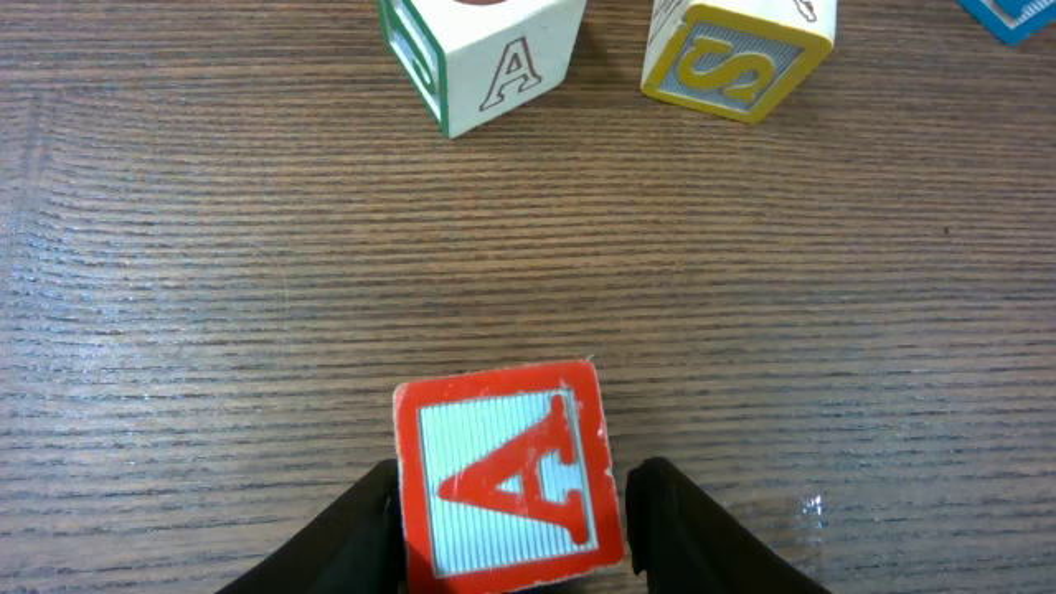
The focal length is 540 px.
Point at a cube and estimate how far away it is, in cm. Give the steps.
Location: (735, 50)
Edges: (645, 61), (822, 61)
Span in the image = 822 - 645 = 177 px
Actual span ≈ 3.5 cm
Depth = focal length × actual span / span in the image = 540 × 3.5 / 177 = 10.7 cm
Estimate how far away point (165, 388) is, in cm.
9.8
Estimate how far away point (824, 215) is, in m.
0.124
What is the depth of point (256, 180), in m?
0.110
